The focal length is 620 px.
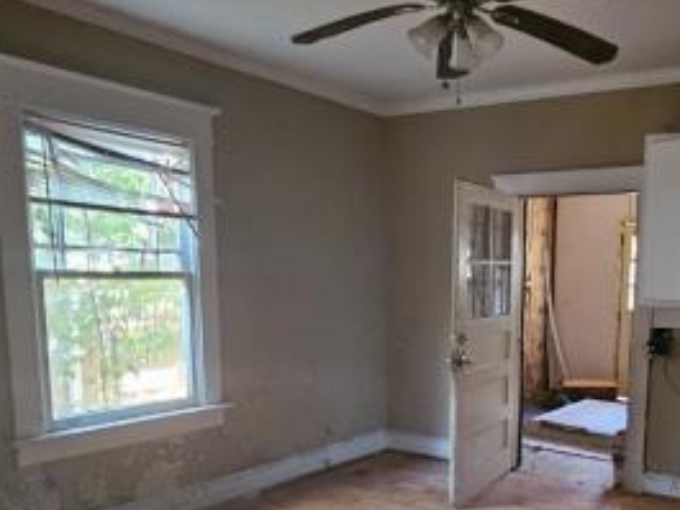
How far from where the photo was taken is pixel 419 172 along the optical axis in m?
4.98

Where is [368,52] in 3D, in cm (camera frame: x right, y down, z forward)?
(24, -113, 395)

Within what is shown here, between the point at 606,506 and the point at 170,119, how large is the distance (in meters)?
3.35

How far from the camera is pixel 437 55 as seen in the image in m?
2.48

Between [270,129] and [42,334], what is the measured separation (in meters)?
1.83

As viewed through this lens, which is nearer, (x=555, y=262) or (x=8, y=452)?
(x=8, y=452)

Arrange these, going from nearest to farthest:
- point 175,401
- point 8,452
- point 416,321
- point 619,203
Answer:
point 8,452
point 175,401
point 416,321
point 619,203

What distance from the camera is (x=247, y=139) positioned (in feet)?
14.3

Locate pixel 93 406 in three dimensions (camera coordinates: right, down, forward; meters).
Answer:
(-1.21, 0.84, 3.67)

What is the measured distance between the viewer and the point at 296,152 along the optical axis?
181 inches

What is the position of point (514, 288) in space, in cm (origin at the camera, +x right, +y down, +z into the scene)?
(123, 24, 424)

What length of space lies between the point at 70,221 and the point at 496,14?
2.38m

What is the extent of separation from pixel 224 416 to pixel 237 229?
116cm

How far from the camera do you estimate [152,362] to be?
389 centimetres

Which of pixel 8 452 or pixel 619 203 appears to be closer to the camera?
pixel 8 452

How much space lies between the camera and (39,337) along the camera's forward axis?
346 centimetres

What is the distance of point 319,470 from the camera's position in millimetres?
4525

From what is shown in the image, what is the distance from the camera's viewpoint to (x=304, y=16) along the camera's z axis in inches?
138

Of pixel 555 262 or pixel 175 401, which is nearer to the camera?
pixel 175 401

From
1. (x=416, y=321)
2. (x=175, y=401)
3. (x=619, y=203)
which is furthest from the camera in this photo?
(x=619, y=203)

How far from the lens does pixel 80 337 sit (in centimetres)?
364

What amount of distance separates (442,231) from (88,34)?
2346 millimetres

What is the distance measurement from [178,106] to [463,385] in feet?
7.30
